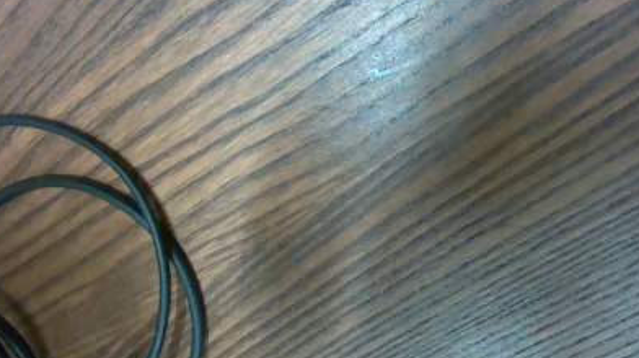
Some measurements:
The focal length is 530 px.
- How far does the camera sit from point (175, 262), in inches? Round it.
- 7 in
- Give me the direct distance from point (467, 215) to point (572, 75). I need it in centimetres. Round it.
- 4 cm
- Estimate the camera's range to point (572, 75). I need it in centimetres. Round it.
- 13 cm
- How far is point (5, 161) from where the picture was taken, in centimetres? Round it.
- 18 cm
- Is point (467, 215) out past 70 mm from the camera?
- yes
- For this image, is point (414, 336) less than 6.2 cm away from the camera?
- no
